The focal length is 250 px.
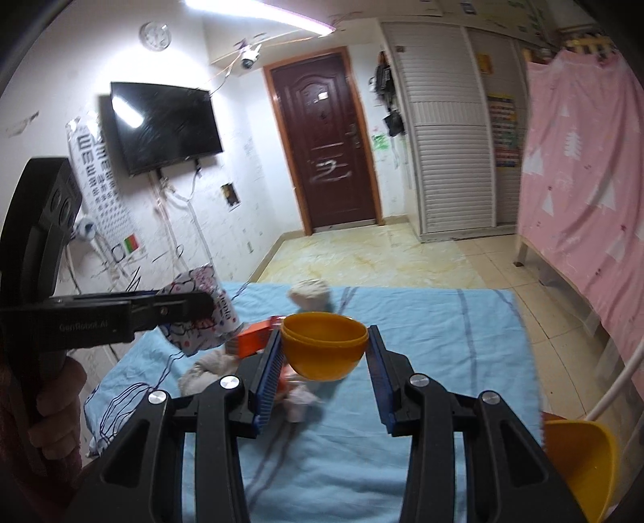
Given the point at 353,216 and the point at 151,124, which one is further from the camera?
the point at 353,216

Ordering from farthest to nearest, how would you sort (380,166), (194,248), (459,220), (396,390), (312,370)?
(380,166) > (459,220) > (194,248) > (312,370) > (396,390)

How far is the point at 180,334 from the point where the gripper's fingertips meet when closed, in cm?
9.7

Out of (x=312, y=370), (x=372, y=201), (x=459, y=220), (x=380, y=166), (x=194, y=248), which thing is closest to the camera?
(x=312, y=370)

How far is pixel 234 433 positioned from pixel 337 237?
8.543ft

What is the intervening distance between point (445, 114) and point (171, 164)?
6.525ft

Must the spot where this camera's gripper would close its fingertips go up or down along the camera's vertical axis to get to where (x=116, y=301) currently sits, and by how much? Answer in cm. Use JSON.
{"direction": "up", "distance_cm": 2.4}

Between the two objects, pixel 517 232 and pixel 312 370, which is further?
pixel 517 232

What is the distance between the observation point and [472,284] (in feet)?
4.730

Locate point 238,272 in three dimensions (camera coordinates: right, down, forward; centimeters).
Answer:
(-66.8, -1.6, 186.4)

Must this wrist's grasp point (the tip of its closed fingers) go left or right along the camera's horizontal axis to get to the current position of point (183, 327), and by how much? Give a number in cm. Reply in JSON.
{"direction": "left", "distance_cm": 9.4}

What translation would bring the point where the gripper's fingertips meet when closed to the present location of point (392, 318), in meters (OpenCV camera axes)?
(0.086, 0.018, 0.172)

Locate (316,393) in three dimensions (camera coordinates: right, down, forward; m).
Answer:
(-0.006, 0.119, 0.228)

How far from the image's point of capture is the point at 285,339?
108 mm

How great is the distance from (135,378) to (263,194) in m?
2.450

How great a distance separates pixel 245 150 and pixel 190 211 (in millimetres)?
1124

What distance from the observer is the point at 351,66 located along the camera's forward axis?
70.94 inches

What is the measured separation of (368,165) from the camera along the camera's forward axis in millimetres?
2359

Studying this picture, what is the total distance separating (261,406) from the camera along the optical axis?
7.4 cm

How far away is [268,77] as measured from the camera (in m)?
1.935

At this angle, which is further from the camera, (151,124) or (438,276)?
(438,276)

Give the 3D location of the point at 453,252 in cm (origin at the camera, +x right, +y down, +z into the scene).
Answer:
(107.4, -18.7, 183.6)

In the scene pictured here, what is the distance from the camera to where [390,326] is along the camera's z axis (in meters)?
0.290

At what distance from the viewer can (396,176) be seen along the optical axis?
2376mm

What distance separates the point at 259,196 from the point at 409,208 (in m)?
1.524

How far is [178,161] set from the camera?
1158 millimetres

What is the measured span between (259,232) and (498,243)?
224.2 cm
